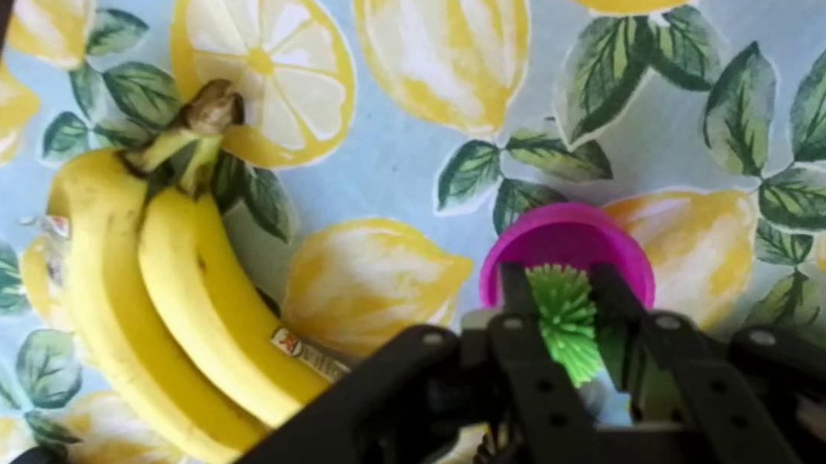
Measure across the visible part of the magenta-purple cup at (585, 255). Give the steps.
Physical size ~ 5.5 cm
Endpoints: (488, 254), (646, 256)
Size in pixels = sqrt((646 - 488)**2 + (256 - 254)**2) = 158 px
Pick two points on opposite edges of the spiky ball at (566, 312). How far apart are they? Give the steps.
Physical size ~ 3.6 cm
Endpoints: (554, 264), (584, 383)
Size in pixels = sqrt((584 - 554)**2 + (383 - 264)**2) = 123 px
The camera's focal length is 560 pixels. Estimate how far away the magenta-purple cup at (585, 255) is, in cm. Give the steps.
Distance from the camera = focal length * physical size / size in pixels = 560 * 5.5 / 158 = 19.5 cm
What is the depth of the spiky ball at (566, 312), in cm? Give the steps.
Distance from the camera = focal length * physical size / size in pixels = 560 * 3.6 / 123 = 16.4 cm
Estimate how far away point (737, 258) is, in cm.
21.5
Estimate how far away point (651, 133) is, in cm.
20.5
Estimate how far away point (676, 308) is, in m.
0.228
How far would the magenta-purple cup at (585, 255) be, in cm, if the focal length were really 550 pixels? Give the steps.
Distance from the camera = focal length * physical size / size in pixels = 550 * 5.5 / 158 = 19.1 cm
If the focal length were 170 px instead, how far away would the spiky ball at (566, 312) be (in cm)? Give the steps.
Distance from the camera = focal length * physical size / size in pixels = 170 * 3.6 / 123 = 5.0 cm
